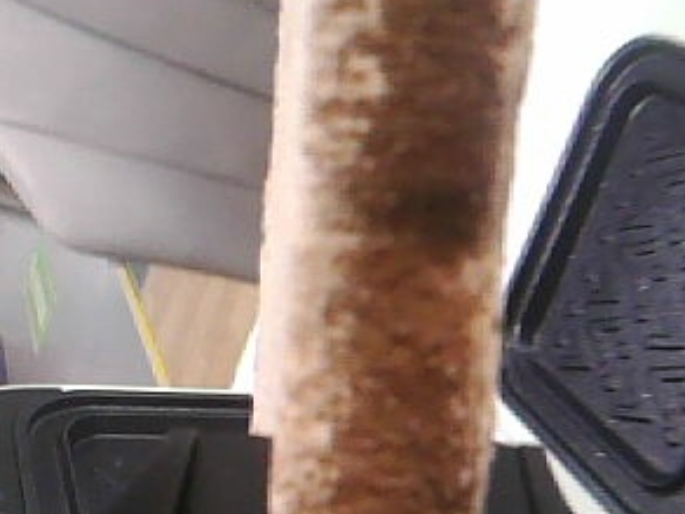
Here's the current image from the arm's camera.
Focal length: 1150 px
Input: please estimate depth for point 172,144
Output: About 1483 millimetres.
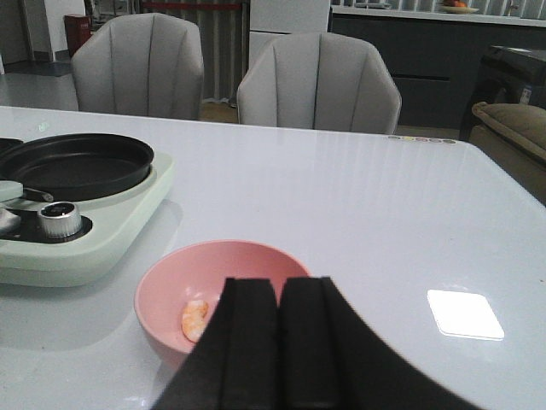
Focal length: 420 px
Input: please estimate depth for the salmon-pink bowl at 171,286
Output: About 347 millimetres.
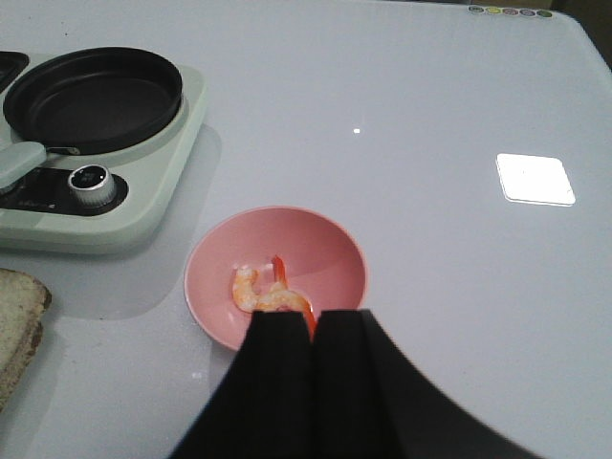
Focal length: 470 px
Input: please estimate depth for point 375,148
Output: About 550 millimetres.
